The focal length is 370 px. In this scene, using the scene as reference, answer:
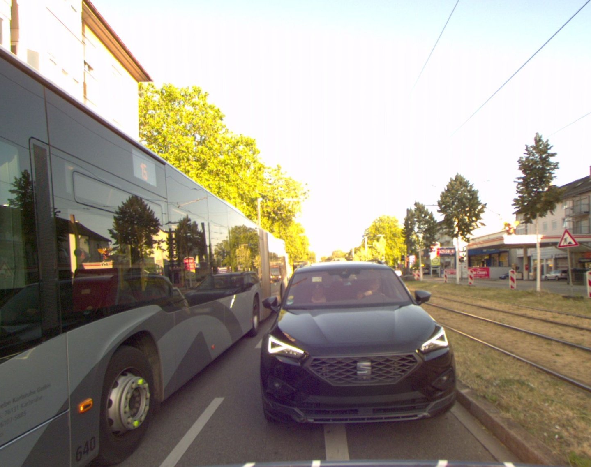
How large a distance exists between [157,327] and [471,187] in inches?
1090

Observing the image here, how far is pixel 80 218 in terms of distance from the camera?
565 centimetres

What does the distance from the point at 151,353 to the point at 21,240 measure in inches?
68.5

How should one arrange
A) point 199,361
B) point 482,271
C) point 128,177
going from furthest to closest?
point 482,271
point 199,361
point 128,177

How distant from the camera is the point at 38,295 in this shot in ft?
7.29

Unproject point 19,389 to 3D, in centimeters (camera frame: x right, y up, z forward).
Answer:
(-147, -84, 202)

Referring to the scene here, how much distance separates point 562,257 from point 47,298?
65730 mm

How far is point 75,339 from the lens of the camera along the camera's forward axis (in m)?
2.50

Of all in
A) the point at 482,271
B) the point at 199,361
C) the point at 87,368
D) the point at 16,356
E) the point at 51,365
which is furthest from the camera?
the point at 482,271

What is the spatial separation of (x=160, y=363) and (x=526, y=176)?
60.4 feet

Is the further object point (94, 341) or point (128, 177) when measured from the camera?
point (128, 177)

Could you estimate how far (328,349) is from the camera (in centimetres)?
321

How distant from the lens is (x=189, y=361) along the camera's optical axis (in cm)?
445

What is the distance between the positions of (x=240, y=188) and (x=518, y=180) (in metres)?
24.3

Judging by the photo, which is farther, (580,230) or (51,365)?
(580,230)

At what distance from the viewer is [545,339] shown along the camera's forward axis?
756 centimetres

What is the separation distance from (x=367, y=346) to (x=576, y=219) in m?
60.7

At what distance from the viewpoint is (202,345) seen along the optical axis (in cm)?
499

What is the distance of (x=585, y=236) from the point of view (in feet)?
136

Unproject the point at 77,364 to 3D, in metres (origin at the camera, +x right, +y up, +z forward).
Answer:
(-1.43, -0.88, 2.48)

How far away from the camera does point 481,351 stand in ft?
21.4

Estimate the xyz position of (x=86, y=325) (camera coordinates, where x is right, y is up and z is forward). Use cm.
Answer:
(-163, -74, 297)

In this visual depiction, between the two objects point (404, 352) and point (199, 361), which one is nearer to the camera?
point (404, 352)
